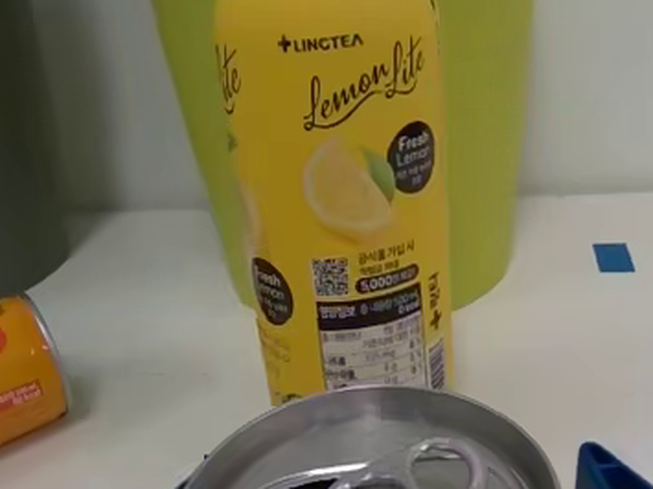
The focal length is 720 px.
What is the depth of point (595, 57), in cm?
46.0
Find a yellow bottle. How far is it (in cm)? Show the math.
Position in the image: (328, 65)
Endpoints: (223, 98), (439, 79)
Size in pixels = √((439 - 223)² + (98 - 79)²) = 217 px
True size ≈ 5.8 cm
Distance = focal length · true size / size in pixels = 720 · 5.8 / 217 = 19.2 cm
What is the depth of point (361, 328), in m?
0.207
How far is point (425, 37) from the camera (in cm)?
18.7
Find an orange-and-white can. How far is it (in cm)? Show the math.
Position in the image: (15, 375)
Endpoints: (18, 296), (18, 436)
Size in pixels = 436 - 296 = 140 px
True size ≈ 5.3 cm
Distance = focal length · true size / size in pixels = 720 · 5.3 / 140 = 27.3 cm
